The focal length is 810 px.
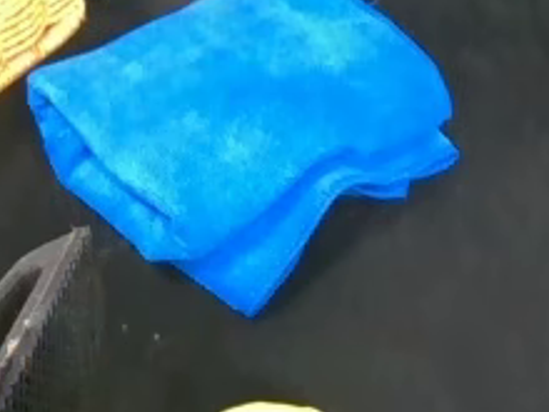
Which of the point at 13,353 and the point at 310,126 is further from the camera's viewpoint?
the point at 310,126

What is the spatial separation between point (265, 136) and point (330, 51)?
0.058m

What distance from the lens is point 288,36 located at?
358mm

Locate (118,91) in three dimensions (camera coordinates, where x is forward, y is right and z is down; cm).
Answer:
(32.6, -6.0, -4.4)

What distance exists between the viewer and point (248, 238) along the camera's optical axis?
31.9cm

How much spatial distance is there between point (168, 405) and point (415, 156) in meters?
0.152

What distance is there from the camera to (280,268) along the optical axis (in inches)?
12.69

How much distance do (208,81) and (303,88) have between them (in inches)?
1.54

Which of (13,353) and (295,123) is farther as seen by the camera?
(295,123)

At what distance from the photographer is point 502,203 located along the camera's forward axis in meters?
0.369

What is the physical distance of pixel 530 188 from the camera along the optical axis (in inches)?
14.80

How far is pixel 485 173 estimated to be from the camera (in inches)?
14.81

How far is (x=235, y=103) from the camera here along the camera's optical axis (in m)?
0.331

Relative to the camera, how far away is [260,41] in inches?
13.93

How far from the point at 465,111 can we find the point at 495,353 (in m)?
0.126

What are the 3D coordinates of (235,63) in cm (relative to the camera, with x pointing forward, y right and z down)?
(34.3, -1.5, -5.8)

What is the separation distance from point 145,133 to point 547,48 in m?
0.230

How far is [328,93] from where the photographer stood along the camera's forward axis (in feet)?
1.120

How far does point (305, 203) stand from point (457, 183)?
8.6 centimetres

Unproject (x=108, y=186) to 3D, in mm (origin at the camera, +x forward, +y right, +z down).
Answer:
(327, -65, -7)
